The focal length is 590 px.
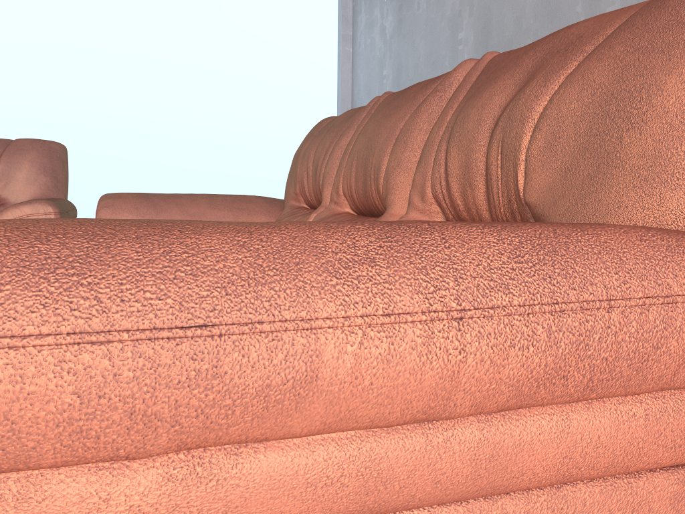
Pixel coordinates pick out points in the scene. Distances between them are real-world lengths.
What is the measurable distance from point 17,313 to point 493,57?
1100 mm

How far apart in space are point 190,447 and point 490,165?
0.74 m

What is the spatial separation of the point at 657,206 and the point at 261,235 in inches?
18.5

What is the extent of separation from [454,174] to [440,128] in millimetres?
139

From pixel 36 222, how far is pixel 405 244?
9.5 inches

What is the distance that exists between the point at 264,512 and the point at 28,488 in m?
0.14

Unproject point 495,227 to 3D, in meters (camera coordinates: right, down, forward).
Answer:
(0.12, -0.02, 0.45)

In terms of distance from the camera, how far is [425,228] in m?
0.43

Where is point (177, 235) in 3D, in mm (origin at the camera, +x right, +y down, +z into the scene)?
(-104, -13, 375)

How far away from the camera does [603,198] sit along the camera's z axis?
2.32 feet

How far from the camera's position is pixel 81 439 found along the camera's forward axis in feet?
1.10

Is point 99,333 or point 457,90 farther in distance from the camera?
point 457,90

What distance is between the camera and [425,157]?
1.18 metres

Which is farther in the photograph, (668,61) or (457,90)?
(457,90)

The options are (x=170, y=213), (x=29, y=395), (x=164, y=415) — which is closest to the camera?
(x=29, y=395)

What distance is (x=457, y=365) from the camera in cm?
39

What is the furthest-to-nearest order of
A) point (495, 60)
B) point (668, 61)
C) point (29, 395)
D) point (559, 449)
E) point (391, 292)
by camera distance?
point (495, 60) → point (668, 61) → point (559, 449) → point (391, 292) → point (29, 395)

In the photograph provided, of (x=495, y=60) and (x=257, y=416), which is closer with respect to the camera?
(x=257, y=416)

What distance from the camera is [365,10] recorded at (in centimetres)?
440

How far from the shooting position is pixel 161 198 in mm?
2248

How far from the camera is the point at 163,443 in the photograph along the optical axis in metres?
0.35

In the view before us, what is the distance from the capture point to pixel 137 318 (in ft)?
1.08

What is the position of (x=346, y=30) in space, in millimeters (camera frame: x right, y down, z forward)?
(29, -1789, 4686)
